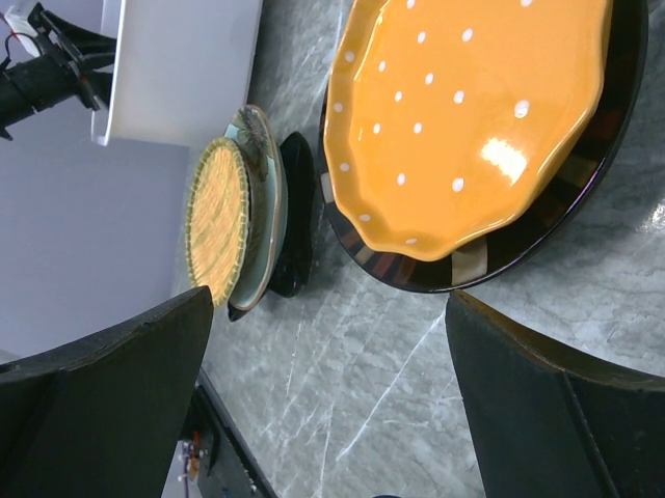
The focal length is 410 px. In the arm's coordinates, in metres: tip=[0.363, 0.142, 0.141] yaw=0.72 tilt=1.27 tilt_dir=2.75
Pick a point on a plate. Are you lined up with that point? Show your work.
Plate: at (462, 101)
Going straight down, the gripper lands at: (525, 302)
Gap right in the picture ≈ -0.002 m
Gap up in the picture ≈ 0.105 m
Picture right, in the arm's axes = (cos(yaw), sin(yaw)) = (cos(0.72), sin(0.72)) = (0.752, 0.659)
Picture up, in the arm's axes = (-sin(yaw), cos(yaw)) = (-0.659, 0.752)
Move = gap right × picture right + gap up × picture up = -0.002 × (0.752, 0.659) + 0.105 × (-0.659, 0.752) = (-0.071, 0.078) m
Target = tip + move = (0.363, 0.142) + (-0.071, 0.078) = (0.292, 0.220) m
Length of the move = √((-0.071)² + 0.078²) = 0.105 m
Lined up (within 0.02 m)? 0.105 ≥ 0.02, so no
